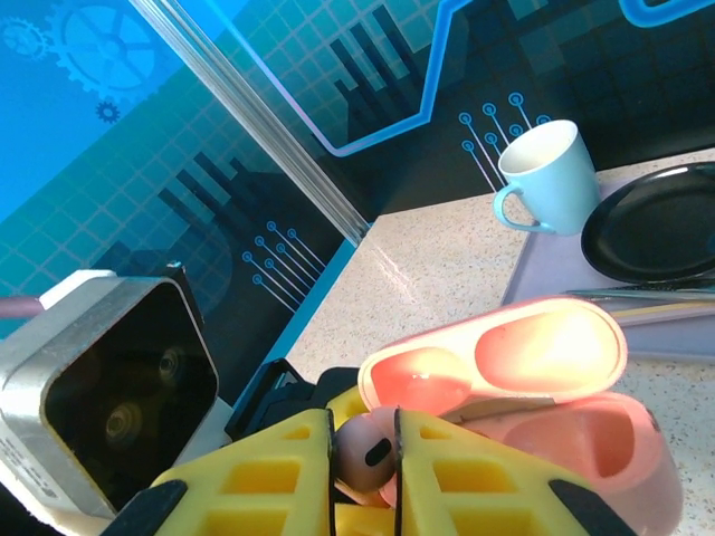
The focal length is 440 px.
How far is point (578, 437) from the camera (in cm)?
10.4
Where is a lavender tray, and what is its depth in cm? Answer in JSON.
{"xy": [552, 267], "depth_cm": 46.5}
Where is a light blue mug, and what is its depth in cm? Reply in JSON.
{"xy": [547, 166], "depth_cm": 41.9}
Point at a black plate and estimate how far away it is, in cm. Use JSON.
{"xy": [649, 233], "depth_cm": 40.5}
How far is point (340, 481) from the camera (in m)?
0.083
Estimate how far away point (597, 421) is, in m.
0.103
